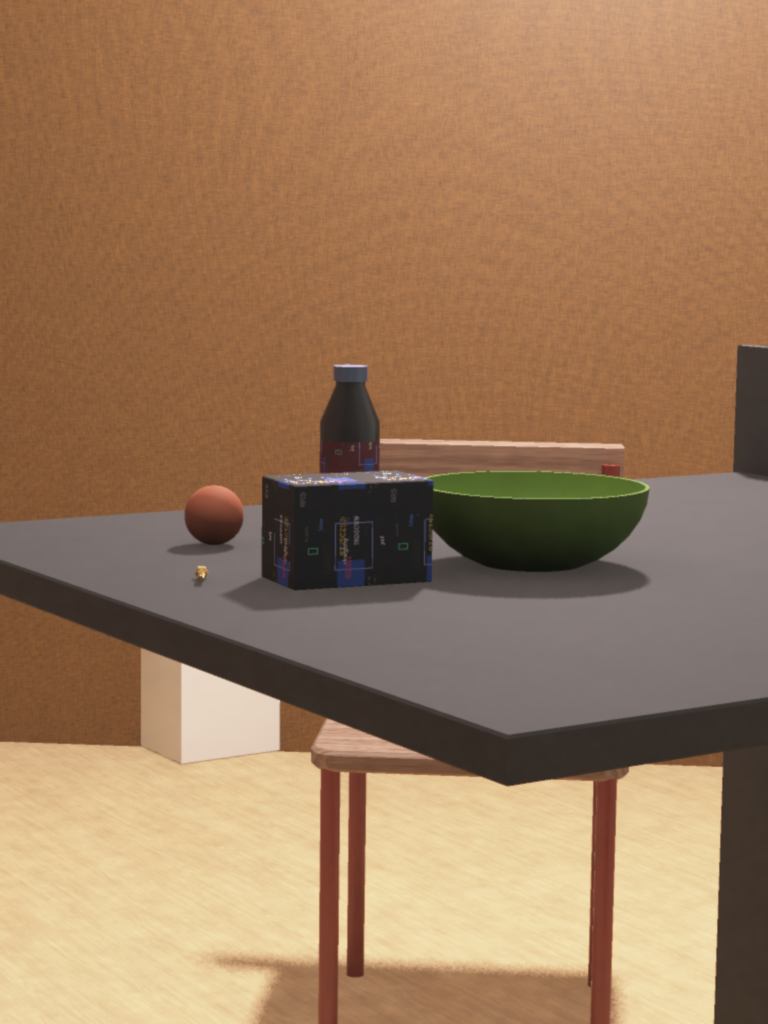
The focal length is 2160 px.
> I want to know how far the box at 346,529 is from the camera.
about 1.69m
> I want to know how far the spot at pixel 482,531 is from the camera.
about 1.74m
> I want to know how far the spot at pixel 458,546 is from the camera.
about 1.78m
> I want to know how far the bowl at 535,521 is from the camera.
about 1.72m
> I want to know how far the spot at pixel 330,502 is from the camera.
about 1.68m
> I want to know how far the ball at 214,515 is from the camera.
about 1.88m
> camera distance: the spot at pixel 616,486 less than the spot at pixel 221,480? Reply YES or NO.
YES
